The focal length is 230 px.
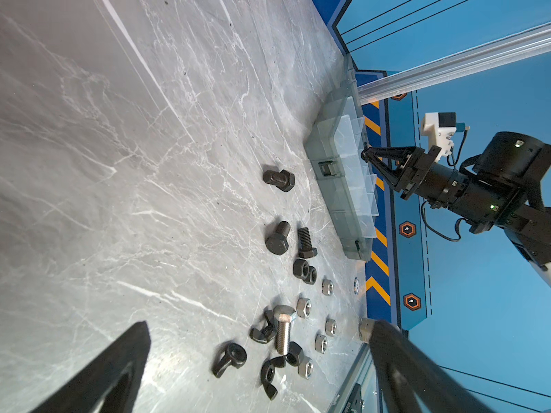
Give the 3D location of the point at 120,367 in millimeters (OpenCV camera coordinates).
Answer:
(-50, 48, 72)

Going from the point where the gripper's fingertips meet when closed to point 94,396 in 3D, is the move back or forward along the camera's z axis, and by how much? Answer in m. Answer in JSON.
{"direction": "back", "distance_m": 0.033}

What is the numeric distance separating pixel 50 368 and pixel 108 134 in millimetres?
125

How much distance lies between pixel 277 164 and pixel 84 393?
274 millimetres

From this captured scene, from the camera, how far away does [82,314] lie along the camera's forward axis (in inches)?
4.94

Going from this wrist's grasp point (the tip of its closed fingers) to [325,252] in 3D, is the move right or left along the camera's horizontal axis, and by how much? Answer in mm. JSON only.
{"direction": "right", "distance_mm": 98}

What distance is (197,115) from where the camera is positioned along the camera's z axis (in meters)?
0.199

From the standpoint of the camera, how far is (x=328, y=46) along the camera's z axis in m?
0.507

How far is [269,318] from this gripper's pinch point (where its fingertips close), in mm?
187

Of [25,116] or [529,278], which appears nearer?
[25,116]

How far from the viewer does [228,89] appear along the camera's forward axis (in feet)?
0.771

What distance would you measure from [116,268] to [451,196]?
1.478 ft

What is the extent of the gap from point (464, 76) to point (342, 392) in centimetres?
79.9

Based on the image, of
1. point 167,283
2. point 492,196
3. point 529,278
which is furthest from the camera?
point 529,278

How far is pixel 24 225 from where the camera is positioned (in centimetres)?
10.7

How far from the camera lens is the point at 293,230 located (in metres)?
0.340

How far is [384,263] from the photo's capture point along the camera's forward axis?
0.747m

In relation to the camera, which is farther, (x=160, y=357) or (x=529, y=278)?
(x=529, y=278)

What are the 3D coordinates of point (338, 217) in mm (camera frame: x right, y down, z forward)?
(120, 20, 464)

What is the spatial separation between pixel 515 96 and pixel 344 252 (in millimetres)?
565

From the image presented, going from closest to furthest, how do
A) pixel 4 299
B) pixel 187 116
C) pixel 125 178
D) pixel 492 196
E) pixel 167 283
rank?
pixel 4 299 < pixel 125 178 < pixel 167 283 < pixel 187 116 < pixel 492 196

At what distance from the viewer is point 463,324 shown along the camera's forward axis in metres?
0.652

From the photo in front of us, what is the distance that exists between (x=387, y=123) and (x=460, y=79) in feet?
0.633

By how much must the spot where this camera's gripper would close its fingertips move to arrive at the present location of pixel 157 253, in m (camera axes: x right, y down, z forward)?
(-0.079, -0.017, 0.069)

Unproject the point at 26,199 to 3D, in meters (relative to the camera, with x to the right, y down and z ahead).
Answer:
(-0.124, -0.003, 0.108)

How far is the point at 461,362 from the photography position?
2.131 ft
